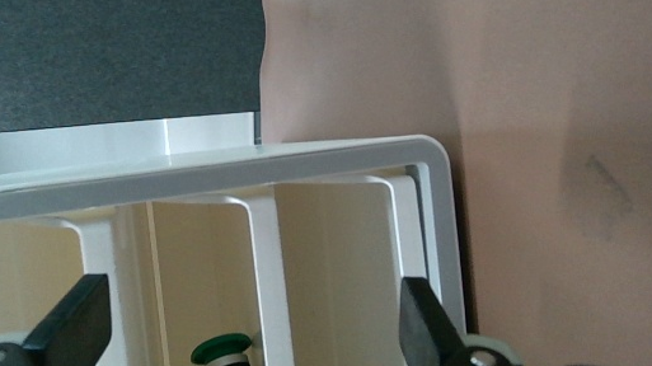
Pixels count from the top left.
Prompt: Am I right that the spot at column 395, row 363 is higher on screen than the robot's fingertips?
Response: no

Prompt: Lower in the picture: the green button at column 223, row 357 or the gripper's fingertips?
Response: the green button at column 223, row 357

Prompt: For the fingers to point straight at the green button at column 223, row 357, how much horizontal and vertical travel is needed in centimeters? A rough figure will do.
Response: 3 cm left; 10 cm down

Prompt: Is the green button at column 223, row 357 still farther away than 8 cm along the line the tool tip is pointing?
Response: yes

